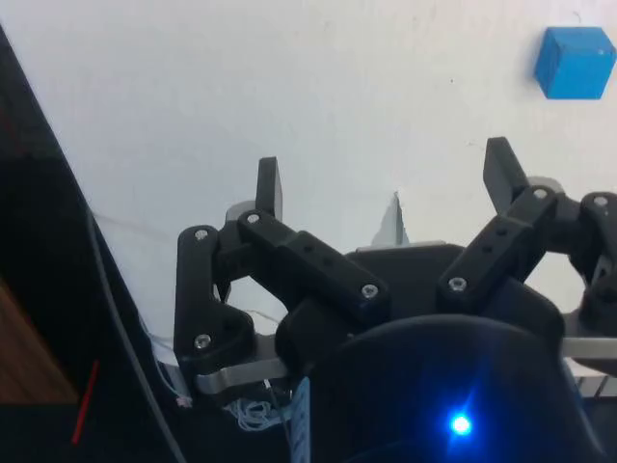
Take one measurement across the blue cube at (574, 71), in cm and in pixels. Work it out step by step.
True span ≈ 6.5 cm
Opposite edges: (574, 27), (574, 99)
Span in pixels = 99 - 27 = 72 px
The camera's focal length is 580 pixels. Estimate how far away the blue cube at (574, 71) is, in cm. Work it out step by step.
Distance from the camera = focal length * true span / span in pixels = 580 * 6.5 / 72 = 52.4 cm
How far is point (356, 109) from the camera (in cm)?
61.5
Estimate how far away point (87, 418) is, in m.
1.157
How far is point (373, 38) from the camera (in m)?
0.559
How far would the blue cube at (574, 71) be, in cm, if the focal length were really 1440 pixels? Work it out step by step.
Distance from the camera = focal length * true span / span in pixels = 1440 * 6.5 / 72 = 130.0 cm
